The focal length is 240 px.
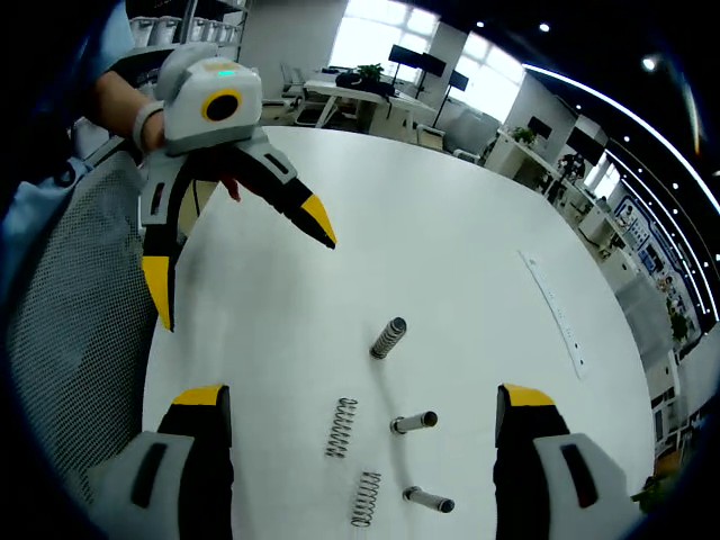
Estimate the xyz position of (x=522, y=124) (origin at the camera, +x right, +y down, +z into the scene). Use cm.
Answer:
(342.9, -334.2, 347.5)

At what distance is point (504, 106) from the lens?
328.8cm

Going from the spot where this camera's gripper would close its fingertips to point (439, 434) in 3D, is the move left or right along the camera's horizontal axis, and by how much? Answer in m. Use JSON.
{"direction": "right", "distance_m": 0.066}

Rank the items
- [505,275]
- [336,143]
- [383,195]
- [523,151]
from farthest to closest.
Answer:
1. [523,151]
2. [336,143]
3. [383,195]
4. [505,275]

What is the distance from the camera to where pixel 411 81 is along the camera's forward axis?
120.92 inches

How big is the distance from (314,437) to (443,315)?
194 mm

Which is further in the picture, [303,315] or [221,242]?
[221,242]

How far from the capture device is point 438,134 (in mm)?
1933

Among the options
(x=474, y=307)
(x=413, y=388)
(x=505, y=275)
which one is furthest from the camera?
(x=505, y=275)

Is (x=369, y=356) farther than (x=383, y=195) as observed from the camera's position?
No

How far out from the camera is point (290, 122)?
162.7cm

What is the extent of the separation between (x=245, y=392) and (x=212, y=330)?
70 mm

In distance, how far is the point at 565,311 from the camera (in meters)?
0.342

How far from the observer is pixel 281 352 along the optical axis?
198 millimetres

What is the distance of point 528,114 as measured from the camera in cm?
326.5

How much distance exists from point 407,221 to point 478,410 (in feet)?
0.957

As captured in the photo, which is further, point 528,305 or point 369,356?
point 528,305

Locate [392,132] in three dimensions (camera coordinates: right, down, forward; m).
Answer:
(0.297, -1.591, 2.227)

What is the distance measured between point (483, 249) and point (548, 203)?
2.702 ft

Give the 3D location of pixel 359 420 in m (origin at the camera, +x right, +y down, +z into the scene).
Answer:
(-0.005, 0.122, 0.177)

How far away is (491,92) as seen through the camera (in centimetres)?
312.3

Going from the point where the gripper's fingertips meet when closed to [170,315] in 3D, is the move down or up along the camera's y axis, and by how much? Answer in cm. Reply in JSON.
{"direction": "up", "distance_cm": 3.7}

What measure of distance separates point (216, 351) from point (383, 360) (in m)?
0.159

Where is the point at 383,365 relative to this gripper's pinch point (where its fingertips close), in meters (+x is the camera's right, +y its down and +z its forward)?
(0.013, 0.021, 0.089)

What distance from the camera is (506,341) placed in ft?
0.870

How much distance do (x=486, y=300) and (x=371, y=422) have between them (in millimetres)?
226

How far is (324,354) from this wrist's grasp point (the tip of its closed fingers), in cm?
9.2
